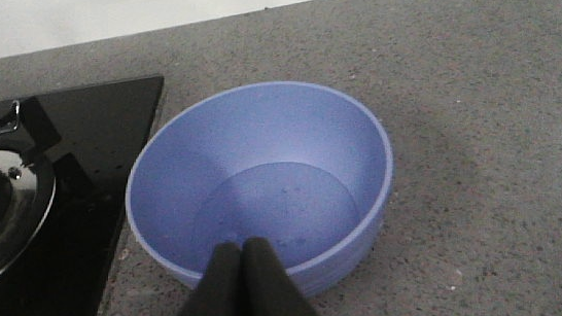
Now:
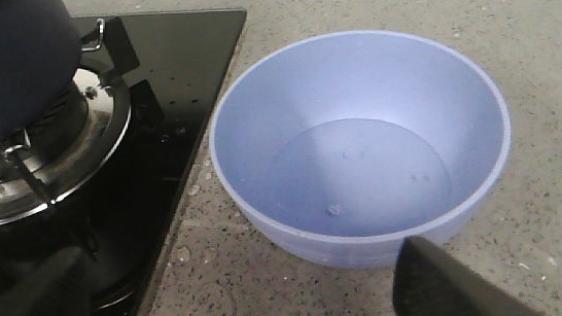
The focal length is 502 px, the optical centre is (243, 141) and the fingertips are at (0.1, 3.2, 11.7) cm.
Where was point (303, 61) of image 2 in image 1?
[211, 117]
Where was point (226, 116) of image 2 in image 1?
[142, 178]
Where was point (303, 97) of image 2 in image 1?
[217, 150]
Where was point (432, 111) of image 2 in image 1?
[333, 147]
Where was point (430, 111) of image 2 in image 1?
[331, 147]
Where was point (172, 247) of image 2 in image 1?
out of view
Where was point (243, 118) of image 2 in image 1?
[159, 178]
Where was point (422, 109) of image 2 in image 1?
[324, 146]
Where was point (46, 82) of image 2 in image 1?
out of view
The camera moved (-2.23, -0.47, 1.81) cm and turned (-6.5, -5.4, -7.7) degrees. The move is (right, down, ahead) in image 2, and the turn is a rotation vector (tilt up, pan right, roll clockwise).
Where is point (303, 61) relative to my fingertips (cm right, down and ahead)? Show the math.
In image 1: (211, 117)
Lens distortion: small
Corrected for the turn = (211, 117) rotated by (6.5, 5.4, 7.7) degrees = (266, 59)
Parallax in x = 266 - 303 = -37 px
Pixels from centre = 266 - 243 = 23 px
Depth = (focal length * move right - pixels from centre * move ahead) / parallax = (502 * (-2.23) - 23 * 1.81) / (-37) = (-1119.46 - 41.63) / (-37) = -1161.09 / (-37) = 31.4 cm
Right of the camera = (x - centre x) * depth / focal length = (303 - 243) * 31.4 / 502 = 3.8 cm
Down from the camera = (y - centre y) * depth / focal length = (61 - 141) * 31.4 / 502 = -5.0 cm
From the fingertips = (right, down, depth) - fingertips = (3.8, -5.0, 31.4) - (0.1, 3.2, 11.7) = (3.7, -8.2, 19.7) cm
Would closing now pinch that exact spot? no
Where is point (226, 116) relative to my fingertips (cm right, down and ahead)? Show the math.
In image 1: (142, 178)
Lens distortion: small
Corrected for the turn = (142, 178) rotated by (6.5, 5.4, 7.7) degrees = (190, 110)
Parallax in x = 190 - 226 = -36 px
Pixels from centre = 190 - 243 = -53 px
Depth = (focal length * move right - pixels from centre * move ahead) / parallax = (502 * (-2.23) - (-53) * 1.81) / (-36) = (-1119.46 - (-95.93)) / (-36) = -1023.53 / (-36) = 28.4 cm
Right of the camera = (x - centre x) * depth / focal length = (226 - 243) * 28.4 / 502 = -1.0 cm
Down from the camera = (y - centre y) * depth / focal length = (116 - 141) * 28.4 / 502 = -1.4 cm
From the fingertips = (right, down, depth) - fingertips = (-1.0, -1.4, 28.4) - (0.1, 3.2, 11.7) = (-1.1, -4.6, 16.7) cm
Would closing now pinch that exact spot? no
